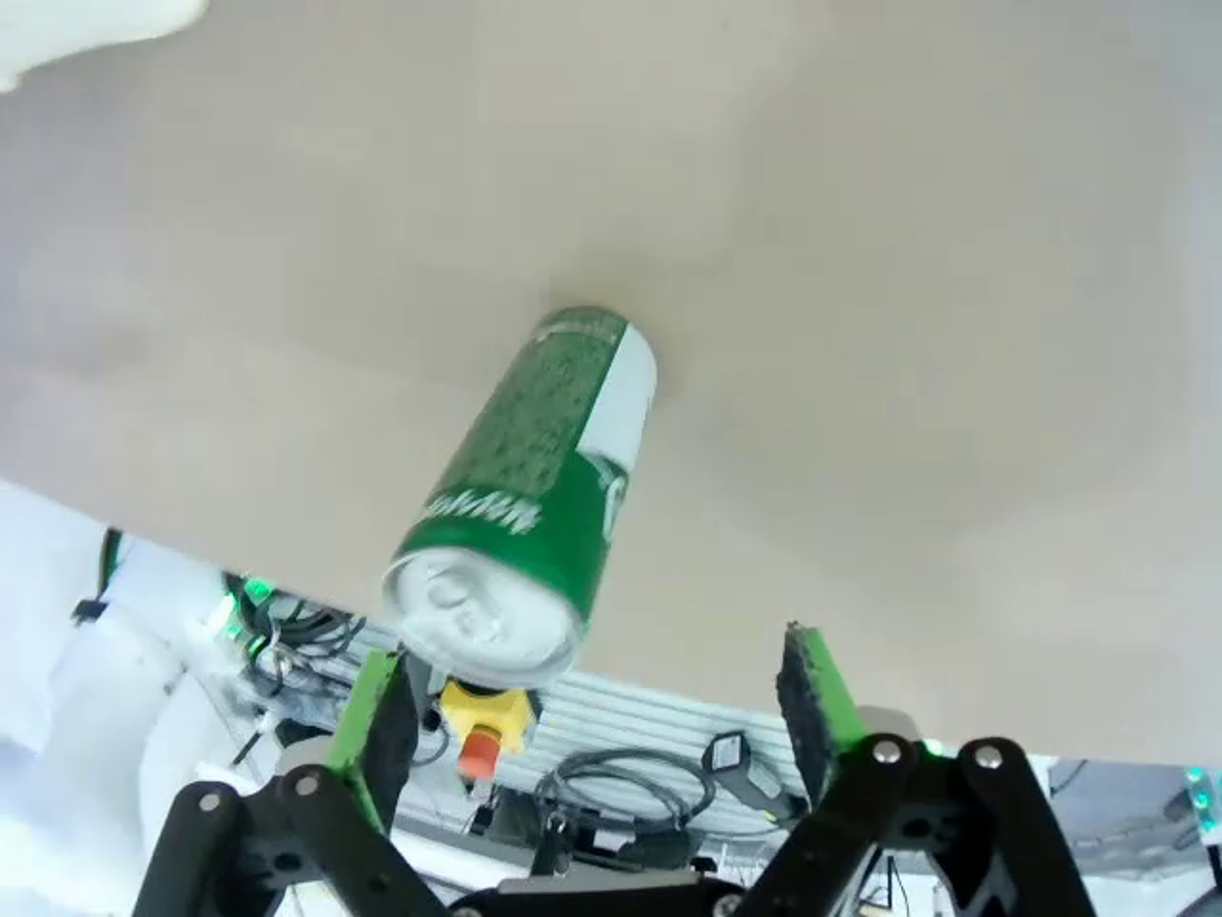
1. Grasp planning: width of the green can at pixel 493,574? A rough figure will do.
5 cm
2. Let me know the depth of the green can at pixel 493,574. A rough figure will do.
15 cm
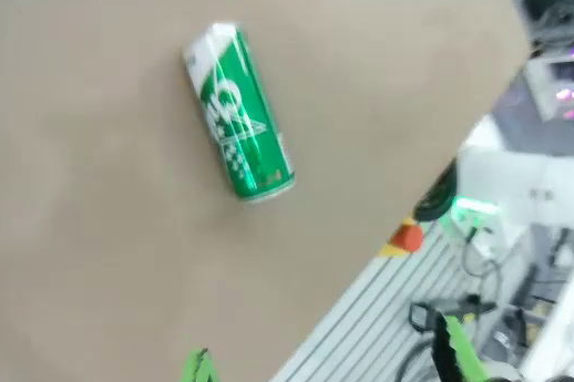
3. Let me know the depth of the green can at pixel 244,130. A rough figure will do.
28 cm
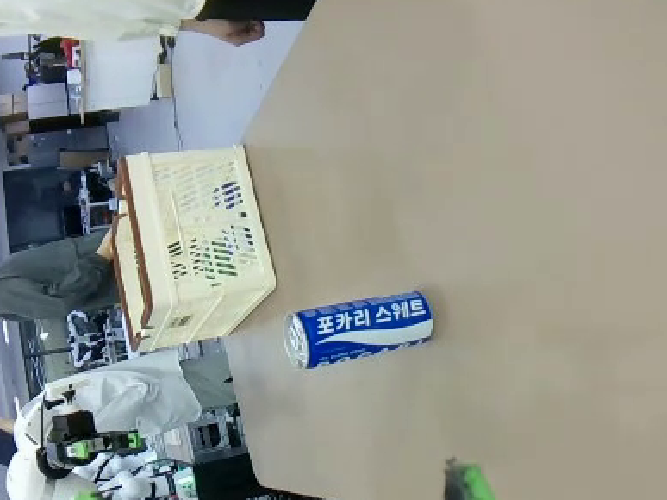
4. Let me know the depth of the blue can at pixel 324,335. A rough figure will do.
54 cm
